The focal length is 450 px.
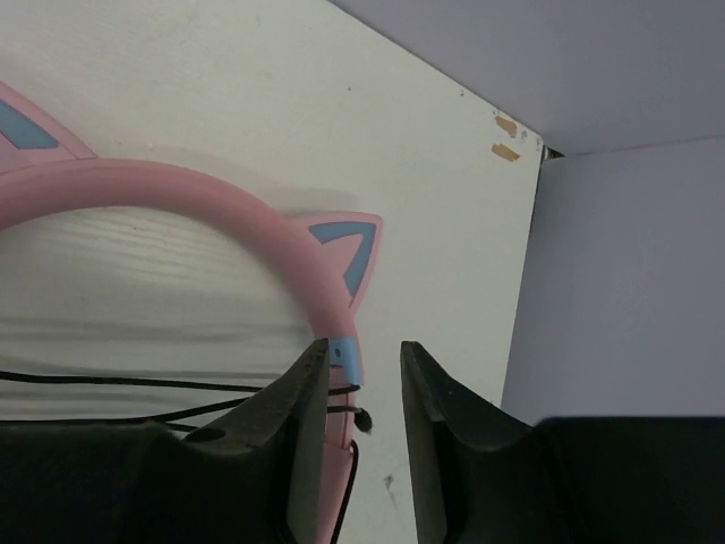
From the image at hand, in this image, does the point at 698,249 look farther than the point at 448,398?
Yes

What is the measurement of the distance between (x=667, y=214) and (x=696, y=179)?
0.028 meters

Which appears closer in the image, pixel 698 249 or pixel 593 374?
pixel 698 249

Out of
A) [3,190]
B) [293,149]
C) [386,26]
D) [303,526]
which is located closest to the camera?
[303,526]

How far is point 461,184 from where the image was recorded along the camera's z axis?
291 mm

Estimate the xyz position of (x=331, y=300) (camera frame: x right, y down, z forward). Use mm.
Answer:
(-17, 11, 201)

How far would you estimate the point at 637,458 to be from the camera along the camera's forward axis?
3.2cm

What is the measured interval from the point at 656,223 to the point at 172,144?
1.049ft

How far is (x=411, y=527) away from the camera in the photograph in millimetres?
290

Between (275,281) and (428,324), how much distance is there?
0.367 ft

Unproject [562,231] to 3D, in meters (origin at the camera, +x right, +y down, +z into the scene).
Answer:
(0.162, -0.036, 0.370)

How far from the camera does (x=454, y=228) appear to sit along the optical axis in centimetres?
29.0

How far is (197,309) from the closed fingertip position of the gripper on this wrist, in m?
0.084

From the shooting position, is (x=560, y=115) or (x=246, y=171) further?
(x=560, y=115)

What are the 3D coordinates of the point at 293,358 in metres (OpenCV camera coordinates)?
(-0.037, 0.042, 0.223)

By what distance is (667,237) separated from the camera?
12.28 inches

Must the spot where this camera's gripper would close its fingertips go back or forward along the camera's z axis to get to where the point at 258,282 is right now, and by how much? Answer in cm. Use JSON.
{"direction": "forward", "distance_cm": 5.9}

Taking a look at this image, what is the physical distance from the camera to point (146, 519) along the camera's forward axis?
0.107 ft

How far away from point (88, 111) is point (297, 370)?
0.420ft

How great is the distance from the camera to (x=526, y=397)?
14.64 inches

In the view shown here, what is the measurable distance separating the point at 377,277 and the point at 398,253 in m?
0.020

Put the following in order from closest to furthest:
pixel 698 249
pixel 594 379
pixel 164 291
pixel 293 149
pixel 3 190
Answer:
pixel 3 190 → pixel 164 291 → pixel 293 149 → pixel 698 249 → pixel 594 379

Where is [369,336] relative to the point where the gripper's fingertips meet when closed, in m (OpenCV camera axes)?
(0.003, 0.011, 0.105)

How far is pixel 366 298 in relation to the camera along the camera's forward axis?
249mm

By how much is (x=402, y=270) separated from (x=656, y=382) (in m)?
0.199

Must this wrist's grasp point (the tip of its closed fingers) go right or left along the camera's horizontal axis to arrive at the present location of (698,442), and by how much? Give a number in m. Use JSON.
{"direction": "right", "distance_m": 0.027}

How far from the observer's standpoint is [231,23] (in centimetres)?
19.0
